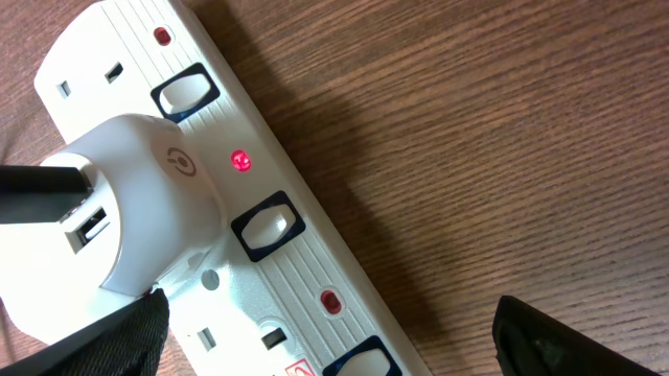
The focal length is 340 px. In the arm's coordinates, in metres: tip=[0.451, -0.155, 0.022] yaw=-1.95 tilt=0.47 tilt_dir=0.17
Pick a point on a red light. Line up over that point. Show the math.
Red light: pixel (240, 160)
Going straight down, the gripper lands at: (339, 298)
Gap right in the picture ≈ -0.033 m
Gap up in the picture ≈ 0.044 m
Picture right, in the arm's axes = (cos(yaw), sin(yaw)) = (cos(-1.95), sin(-1.95)) = (-0.370, -0.929)
Picture up, in the arm's axes = (-sin(yaw), cos(yaw)) = (0.929, -0.370)
Move = gap right × picture right + gap up × picture up = -0.033 × (-0.370, -0.929) + 0.044 × (0.929, -0.370) = (0.053, 0.014) m
Goal = tip + move = (0.451, -0.155) + (0.053, 0.014) = (0.504, -0.141) m
Length of the move = √(0.053² + 0.014²) = 0.055 m
Lined up already (within 0.02 m)? 0.055 ≥ 0.02, so no
